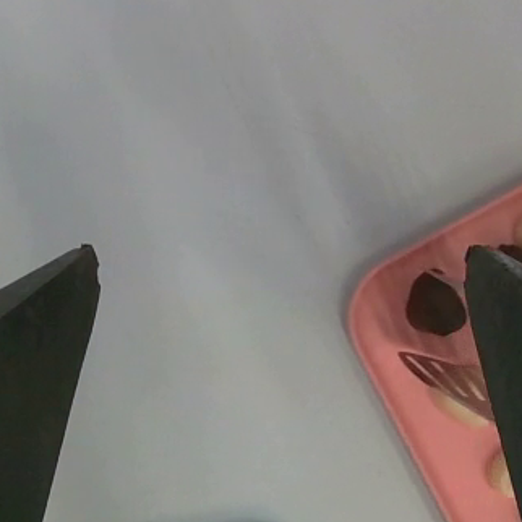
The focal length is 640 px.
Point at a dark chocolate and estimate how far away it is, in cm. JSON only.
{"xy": [436, 312], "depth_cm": 33.2}
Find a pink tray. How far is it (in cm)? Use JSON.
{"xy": [451, 453], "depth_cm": 33.8}
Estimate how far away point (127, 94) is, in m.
0.34
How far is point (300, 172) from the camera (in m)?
0.34
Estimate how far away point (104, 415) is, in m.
0.33
